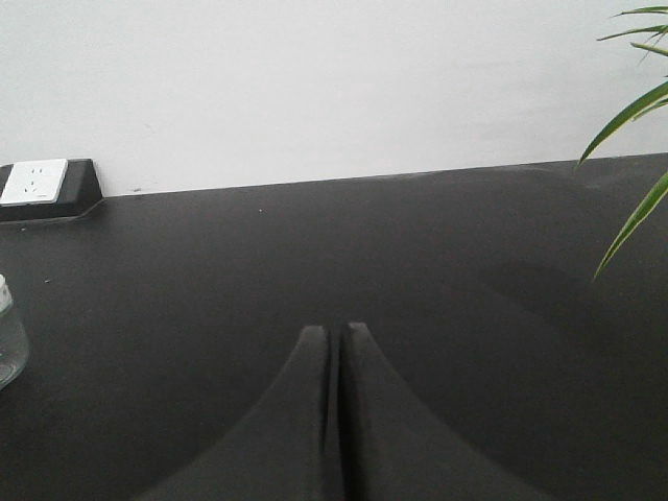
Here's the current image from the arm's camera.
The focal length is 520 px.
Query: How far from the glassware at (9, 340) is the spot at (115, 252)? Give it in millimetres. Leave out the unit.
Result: 253
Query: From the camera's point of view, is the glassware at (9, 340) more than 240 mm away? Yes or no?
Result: yes
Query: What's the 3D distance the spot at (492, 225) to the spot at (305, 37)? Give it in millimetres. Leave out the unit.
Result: 400
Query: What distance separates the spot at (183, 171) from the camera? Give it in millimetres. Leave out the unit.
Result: 860
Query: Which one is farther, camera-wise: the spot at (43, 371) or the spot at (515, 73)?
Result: spot at (515, 73)
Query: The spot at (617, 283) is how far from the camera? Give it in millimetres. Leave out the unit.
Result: 490
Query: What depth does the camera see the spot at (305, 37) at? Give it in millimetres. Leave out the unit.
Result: 780
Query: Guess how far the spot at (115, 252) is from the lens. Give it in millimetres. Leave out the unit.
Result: 650
